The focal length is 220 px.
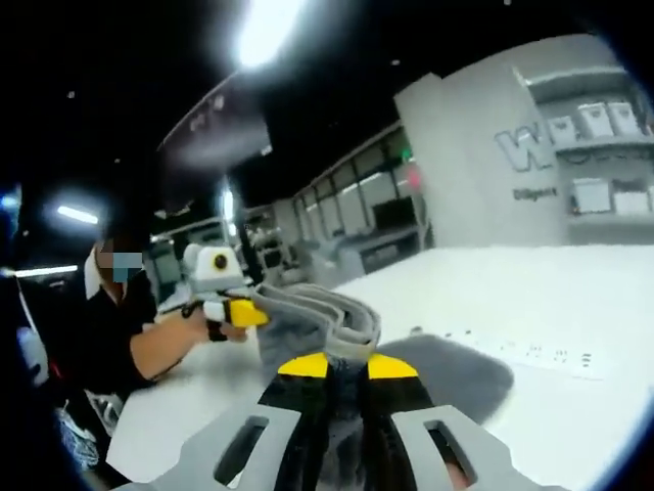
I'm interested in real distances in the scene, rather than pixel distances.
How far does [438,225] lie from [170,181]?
2.906 meters

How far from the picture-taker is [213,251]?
0.276 m

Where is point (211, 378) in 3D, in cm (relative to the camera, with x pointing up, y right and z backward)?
(-22.6, -23.7, -30.2)

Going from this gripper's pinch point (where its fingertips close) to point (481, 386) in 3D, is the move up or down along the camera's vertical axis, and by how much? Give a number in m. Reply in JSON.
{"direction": "down", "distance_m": 0.080}

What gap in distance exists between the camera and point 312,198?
5.840 metres

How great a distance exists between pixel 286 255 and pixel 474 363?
5.280 m

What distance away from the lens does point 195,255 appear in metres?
0.268

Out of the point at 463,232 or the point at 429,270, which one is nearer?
the point at 429,270

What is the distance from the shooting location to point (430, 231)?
2.791 m

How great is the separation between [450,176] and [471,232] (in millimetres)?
755

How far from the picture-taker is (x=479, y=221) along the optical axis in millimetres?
2170

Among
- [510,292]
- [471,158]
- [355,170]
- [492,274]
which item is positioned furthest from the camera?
[355,170]

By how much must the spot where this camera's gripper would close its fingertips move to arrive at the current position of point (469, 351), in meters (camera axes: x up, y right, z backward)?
(-0.062, 0.150, -0.087)

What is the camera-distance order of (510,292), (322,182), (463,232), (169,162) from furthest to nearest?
(322,182) > (463,232) > (169,162) > (510,292)

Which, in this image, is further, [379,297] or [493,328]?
[379,297]

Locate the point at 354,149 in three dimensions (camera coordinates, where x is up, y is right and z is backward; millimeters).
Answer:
(2198, 304, -4077)

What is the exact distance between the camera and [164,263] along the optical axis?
352.7 centimetres

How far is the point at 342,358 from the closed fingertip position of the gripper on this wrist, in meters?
0.026

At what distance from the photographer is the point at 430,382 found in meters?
0.198

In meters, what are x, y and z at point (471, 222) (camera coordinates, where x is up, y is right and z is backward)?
(0.417, 1.617, -2.277)

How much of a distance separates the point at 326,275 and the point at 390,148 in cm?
246.5

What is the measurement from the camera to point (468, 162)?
2055mm

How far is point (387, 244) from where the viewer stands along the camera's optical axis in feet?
8.011

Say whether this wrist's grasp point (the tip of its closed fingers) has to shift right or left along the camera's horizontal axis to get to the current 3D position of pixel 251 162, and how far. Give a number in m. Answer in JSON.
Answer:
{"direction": "left", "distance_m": 0.246}

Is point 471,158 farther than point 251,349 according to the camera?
Yes

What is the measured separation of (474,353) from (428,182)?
2.902 m

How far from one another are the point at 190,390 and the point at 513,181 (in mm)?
2733
